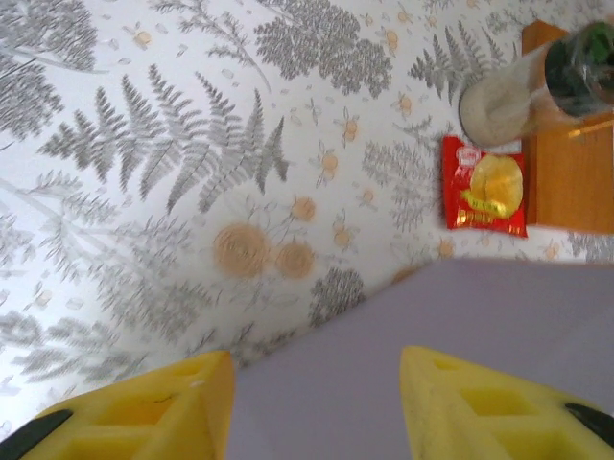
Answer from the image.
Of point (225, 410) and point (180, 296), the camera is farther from point (180, 296).
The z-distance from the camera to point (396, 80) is 0.33 metres.
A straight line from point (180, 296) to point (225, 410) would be 0.18 metres long.
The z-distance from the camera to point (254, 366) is 0.25 metres.
